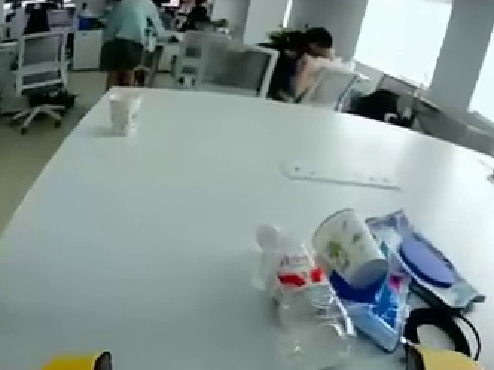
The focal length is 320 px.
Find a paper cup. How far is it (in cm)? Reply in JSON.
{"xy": [344, 241], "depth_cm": 35.0}
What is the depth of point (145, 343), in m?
0.260
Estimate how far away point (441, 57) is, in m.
2.516
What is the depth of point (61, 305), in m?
0.268
